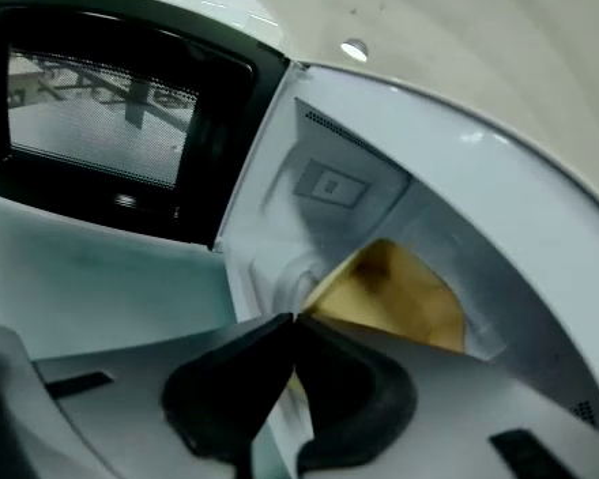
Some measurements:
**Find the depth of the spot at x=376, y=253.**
Around 17.7 cm

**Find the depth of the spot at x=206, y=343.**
Around 6.9 cm

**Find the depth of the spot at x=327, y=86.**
Around 11.4 cm

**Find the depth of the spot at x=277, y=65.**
Around 12.6 cm

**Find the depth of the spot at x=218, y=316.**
Around 23.7 cm

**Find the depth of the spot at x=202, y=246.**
Around 26.1 cm

